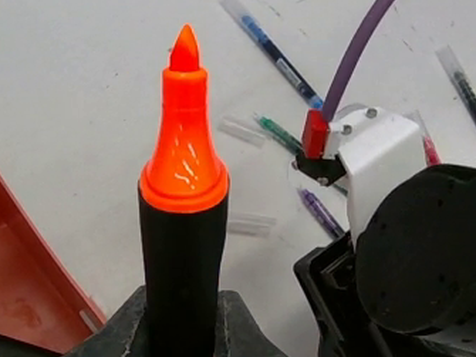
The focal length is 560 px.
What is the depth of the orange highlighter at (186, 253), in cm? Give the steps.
Actual size ≈ 1.5 cm
Edge pixels: (144, 253), (222, 253)
Size in pixels = 222 - 144 = 78 px
Depth = focal length × actual size / size in pixels = 560 × 1.5 / 78 = 10.8 cm
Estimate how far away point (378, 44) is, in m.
0.531
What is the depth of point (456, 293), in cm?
17.0
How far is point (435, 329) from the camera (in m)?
0.179
